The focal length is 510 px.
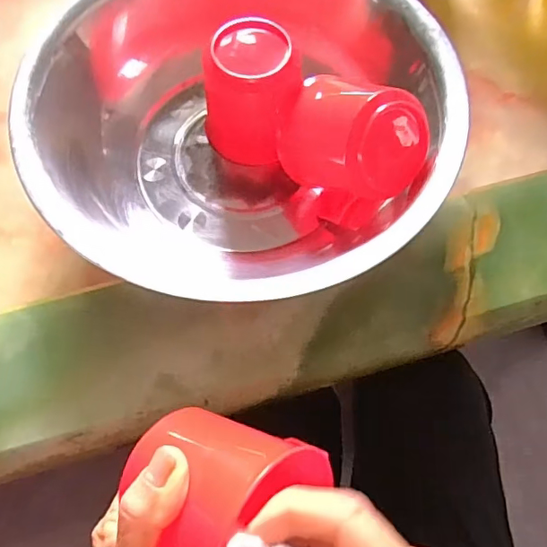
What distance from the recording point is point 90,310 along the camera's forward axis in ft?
1.10

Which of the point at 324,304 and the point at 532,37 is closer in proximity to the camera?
the point at 324,304

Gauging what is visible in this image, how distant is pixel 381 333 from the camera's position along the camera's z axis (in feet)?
1.11

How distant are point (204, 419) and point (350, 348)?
122 mm

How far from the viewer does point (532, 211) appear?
36.9cm

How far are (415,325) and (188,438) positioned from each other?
6.88 inches

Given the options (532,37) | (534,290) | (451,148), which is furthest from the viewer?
(532,37)

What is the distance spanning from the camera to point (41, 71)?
0.34 meters

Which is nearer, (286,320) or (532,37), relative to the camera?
(286,320)

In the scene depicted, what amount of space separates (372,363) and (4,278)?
258mm

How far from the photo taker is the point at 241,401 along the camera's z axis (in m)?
0.33

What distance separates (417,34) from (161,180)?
0.679 feet

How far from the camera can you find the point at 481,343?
0.82 meters

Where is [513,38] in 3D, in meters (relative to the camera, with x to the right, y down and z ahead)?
(0.212, -0.208, 0.449)

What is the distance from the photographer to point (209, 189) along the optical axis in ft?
1.24

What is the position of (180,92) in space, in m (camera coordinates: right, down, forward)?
(-0.075, -0.146, 0.411)

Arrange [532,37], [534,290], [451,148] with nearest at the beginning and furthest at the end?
[451,148]
[534,290]
[532,37]

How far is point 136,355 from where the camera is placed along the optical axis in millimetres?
326

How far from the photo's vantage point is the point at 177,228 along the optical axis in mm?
358

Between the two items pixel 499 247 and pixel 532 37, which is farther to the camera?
pixel 532 37

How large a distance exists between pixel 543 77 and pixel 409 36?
0.15 m

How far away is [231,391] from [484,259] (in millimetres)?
197

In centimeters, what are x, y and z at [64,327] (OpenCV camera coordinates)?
(-13.7, 3.5, 33.2)
